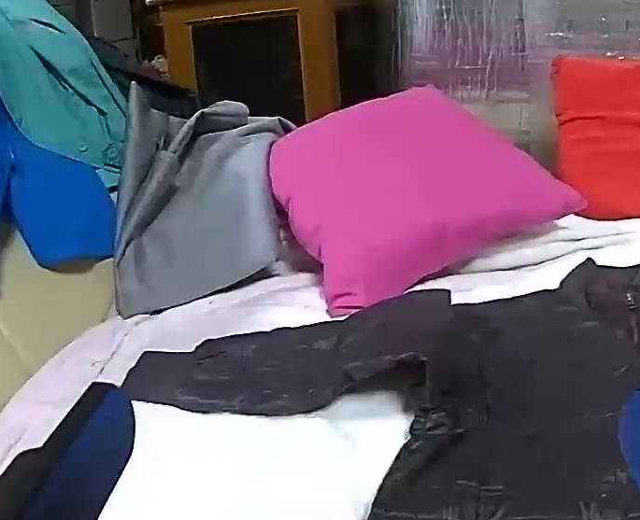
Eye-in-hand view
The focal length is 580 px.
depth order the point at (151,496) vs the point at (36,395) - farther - The point at (36,395).
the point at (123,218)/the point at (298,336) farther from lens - The point at (123,218).
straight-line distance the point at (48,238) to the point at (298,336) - 34 centimeters.
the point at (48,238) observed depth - 67 centimeters.
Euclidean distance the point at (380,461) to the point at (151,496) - 21 centimeters.
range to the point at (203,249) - 81 centimeters.
